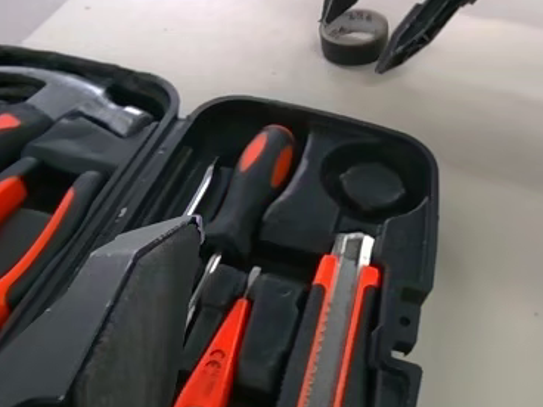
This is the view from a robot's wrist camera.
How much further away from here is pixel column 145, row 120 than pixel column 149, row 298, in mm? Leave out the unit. 247
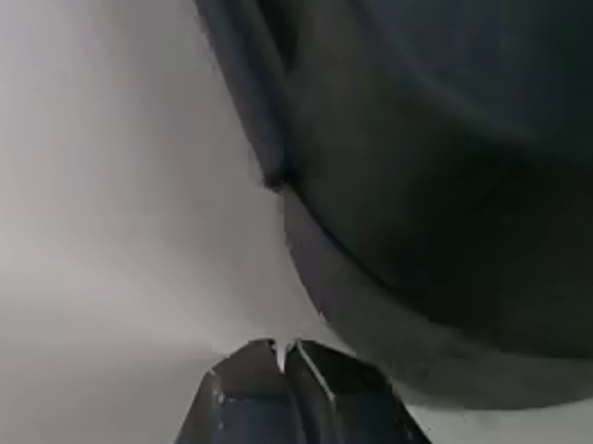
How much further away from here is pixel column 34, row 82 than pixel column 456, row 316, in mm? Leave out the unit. 27
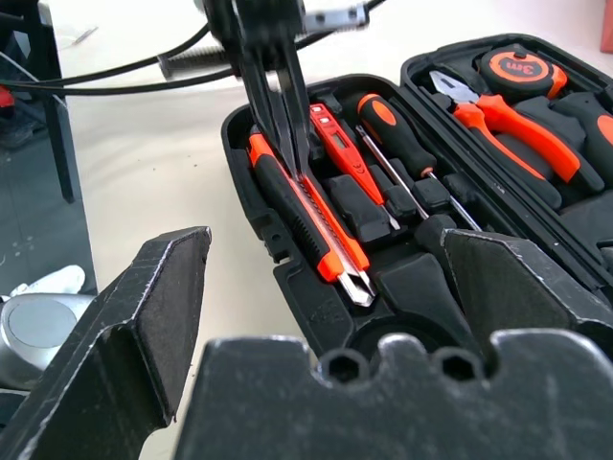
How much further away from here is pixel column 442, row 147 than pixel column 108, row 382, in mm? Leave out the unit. 199
